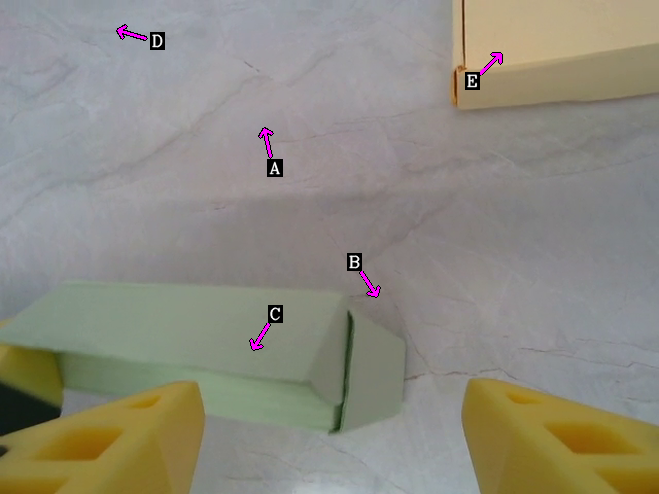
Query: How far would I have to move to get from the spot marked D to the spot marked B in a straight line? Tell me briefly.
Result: Estimated: 34.0 cm.
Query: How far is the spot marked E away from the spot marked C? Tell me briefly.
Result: Around 18.9 cm.
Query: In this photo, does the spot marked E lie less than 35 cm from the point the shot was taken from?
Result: yep
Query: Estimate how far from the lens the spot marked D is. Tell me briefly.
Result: 36.8 cm.
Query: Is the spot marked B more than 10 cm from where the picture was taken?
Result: yep
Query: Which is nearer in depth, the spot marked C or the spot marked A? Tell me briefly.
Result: Should be the spot marked C.
